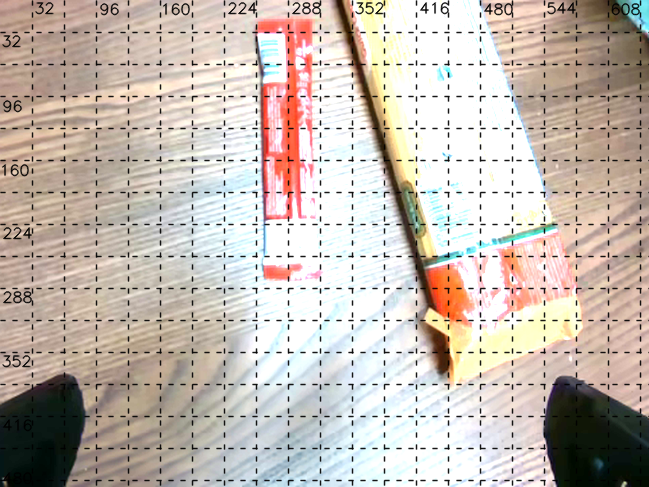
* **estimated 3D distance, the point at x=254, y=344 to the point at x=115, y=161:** 13.0 cm.
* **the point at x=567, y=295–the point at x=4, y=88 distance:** 33.9 cm.
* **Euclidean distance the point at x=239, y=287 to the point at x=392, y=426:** 12.0 cm.
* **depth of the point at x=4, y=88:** 23.7 cm.
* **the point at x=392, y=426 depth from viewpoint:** 25.6 cm.
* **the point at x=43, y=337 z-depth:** 22.6 cm.
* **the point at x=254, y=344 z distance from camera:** 24.7 cm.
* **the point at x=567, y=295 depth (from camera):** 25.4 cm.
